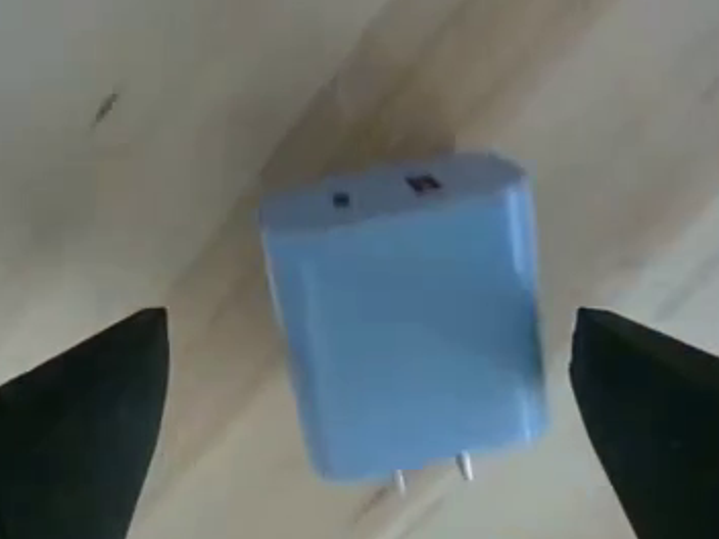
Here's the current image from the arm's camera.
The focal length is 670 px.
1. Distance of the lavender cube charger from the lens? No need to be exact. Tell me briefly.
Roughly 10 cm from the viewpoint.
